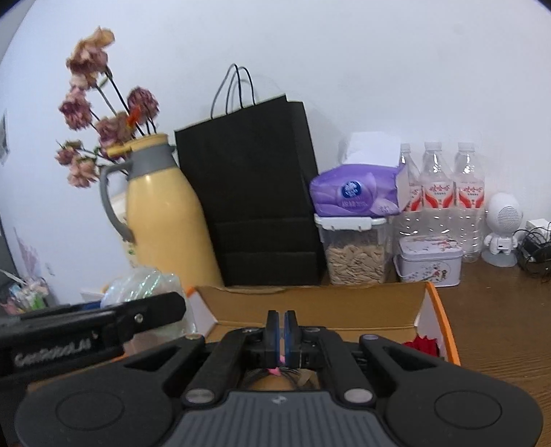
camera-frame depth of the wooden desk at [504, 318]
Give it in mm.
254 millimetres from the camera.

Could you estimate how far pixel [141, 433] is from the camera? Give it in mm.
It's 36 millimetres away.

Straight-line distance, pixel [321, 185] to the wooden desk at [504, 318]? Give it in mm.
Looks like 343 millimetres.

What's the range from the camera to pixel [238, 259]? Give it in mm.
522 millimetres.

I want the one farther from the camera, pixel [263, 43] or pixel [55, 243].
My answer is pixel [55, 243].

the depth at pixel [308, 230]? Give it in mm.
Estimated at 448 millimetres.

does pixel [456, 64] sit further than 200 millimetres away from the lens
Yep.

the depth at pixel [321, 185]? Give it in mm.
It's about 408 millimetres away.

